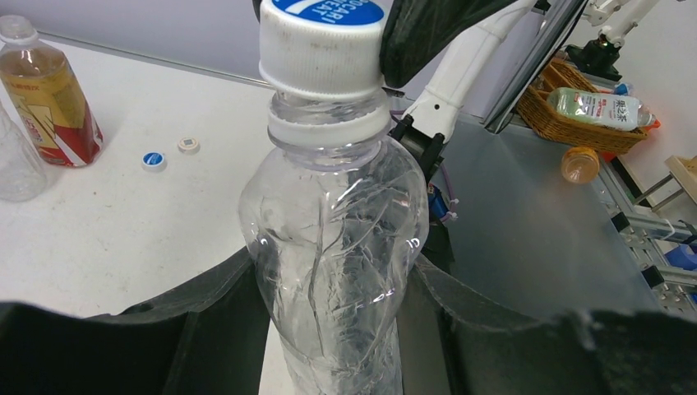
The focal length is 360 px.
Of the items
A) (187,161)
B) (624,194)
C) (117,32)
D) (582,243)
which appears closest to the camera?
(187,161)

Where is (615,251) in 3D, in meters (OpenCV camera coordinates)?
(0.493, 0.091, 0.645)

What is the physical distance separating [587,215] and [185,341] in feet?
2.639

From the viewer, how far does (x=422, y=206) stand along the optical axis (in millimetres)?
106

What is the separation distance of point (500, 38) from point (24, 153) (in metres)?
0.558

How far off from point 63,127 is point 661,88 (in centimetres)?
285.6

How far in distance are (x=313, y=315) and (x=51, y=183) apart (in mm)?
520

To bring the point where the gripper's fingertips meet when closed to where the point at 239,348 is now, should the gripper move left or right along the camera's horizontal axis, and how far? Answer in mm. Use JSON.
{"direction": "left", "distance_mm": 24}

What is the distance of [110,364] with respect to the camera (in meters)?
0.049

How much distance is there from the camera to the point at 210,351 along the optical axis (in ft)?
0.253

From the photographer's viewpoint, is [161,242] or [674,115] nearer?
[161,242]

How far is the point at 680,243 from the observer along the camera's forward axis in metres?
0.692

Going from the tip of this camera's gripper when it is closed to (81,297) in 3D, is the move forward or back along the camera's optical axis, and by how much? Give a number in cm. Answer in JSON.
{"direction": "forward", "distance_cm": 23.3}

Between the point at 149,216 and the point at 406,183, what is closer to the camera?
the point at 406,183

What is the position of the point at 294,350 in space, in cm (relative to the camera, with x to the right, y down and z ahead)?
(-1.7, 4.8, 11.3)

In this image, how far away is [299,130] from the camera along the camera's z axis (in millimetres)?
81

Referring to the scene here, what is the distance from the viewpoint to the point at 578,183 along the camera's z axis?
0.751 meters

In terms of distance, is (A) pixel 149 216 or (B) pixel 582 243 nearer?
(A) pixel 149 216

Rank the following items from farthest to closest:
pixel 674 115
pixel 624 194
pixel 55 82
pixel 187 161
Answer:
pixel 674 115, pixel 624 194, pixel 187 161, pixel 55 82

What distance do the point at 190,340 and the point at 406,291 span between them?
0.203ft

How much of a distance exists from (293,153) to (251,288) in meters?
0.046

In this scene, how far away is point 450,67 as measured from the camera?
421 millimetres

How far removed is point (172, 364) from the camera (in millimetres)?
60

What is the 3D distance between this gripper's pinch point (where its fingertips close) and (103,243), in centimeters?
40.0

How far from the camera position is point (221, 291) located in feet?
0.284

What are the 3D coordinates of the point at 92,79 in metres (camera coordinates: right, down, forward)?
(-0.428, -0.206, 0.593)

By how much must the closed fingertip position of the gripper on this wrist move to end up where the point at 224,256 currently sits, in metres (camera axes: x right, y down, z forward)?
(-0.150, 0.052, 0.304)
